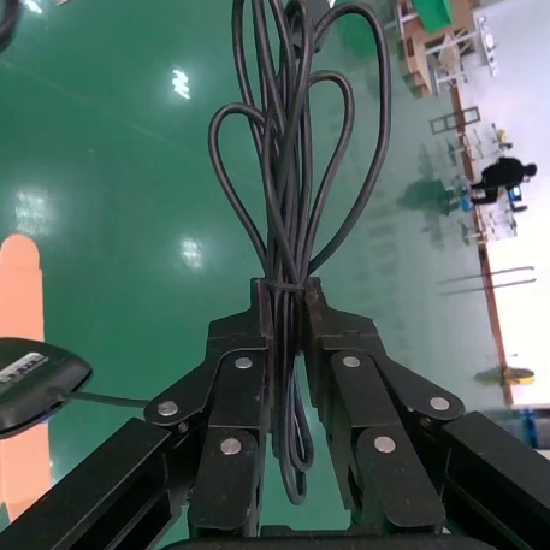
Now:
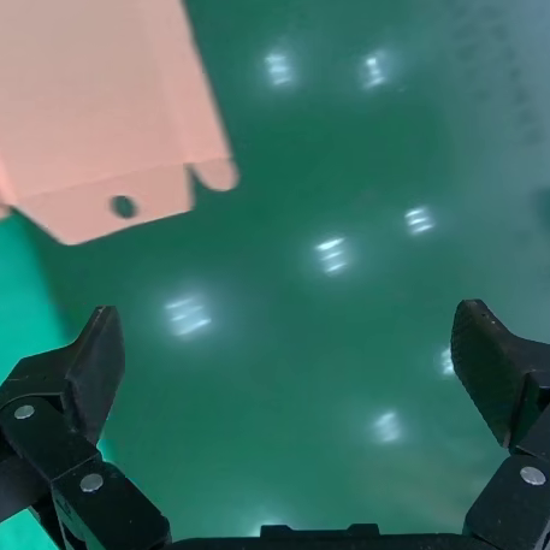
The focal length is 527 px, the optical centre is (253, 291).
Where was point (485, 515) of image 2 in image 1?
on the gripper
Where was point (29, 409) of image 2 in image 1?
on the gripper
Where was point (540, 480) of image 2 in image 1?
on the gripper
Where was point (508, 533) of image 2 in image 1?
on the gripper
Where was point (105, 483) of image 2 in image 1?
on the gripper
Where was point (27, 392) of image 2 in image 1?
on the gripper
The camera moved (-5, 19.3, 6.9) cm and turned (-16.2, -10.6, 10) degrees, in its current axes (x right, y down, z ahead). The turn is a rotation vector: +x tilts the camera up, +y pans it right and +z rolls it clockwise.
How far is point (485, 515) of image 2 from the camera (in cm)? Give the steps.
Same point in image 1: it moves with the camera, so can't triangulate
Depth: about 7.3 cm
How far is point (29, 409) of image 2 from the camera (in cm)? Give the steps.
Same point in image 1: it moves with the camera, so can't triangulate
Depth: about 10.1 cm
